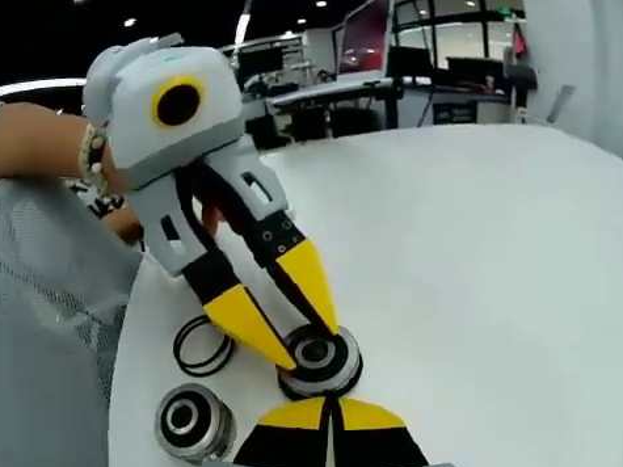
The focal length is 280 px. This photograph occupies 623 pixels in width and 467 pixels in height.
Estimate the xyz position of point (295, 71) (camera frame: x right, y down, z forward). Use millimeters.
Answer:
(-264, -2349, 3533)

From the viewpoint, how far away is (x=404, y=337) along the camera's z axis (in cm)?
14.3

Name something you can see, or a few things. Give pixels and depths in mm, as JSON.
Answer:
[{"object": "metal wheel", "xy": [319, 358], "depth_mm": 122}]

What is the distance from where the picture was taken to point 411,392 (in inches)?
4.51

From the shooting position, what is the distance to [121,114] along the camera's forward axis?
9.7 centimetres

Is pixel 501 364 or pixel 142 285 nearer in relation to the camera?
pixel 501 364

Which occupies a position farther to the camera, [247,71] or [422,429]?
[247,71]

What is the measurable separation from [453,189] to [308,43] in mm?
4503

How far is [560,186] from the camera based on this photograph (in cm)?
25.9

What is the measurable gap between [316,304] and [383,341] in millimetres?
48

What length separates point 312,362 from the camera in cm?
12.1

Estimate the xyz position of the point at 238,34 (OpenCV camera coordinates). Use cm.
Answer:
(-118.2, -308.8, 338.9)

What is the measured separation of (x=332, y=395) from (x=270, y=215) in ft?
0.31

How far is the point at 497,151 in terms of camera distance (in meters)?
0.38

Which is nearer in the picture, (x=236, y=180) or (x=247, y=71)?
(x=236, y=180)

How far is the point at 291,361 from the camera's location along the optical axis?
4.64 inches

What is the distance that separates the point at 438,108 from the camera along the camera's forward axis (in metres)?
1.58

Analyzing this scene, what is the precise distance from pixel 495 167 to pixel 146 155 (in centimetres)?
40.6
